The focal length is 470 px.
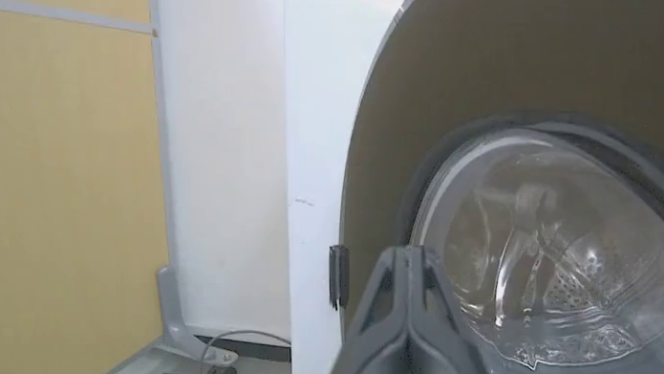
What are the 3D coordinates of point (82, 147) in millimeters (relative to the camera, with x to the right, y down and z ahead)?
(-453, -68, 957)

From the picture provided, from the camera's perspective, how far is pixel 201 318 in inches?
48.60

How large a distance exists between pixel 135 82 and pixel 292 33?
708 millimetres

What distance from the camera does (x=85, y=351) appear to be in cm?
97.8

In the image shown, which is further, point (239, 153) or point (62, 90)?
point (239, 153)

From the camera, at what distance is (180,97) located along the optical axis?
1118 mm

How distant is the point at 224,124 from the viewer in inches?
43.27

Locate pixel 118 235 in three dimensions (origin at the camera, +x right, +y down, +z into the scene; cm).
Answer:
(-43.3, 10.4, 104.3)

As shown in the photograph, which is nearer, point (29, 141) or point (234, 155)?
point (29, 141)

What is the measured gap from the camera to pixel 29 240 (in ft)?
2.849

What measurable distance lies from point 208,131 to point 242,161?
0.097 metres

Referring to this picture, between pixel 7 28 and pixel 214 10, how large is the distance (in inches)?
14.44

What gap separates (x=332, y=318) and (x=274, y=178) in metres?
0.629

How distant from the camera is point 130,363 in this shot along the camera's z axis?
1.103m

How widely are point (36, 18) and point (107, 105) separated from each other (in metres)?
0.191

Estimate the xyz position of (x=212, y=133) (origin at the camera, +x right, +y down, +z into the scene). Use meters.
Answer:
(-0.258, -0.115, 1.111)

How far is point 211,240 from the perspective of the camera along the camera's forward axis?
3.850ft

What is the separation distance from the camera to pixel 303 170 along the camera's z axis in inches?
18.56

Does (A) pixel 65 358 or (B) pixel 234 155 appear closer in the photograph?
(A) pixel 65 358

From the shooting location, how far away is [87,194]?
3.193 ft

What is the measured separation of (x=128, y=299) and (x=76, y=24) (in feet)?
1.801
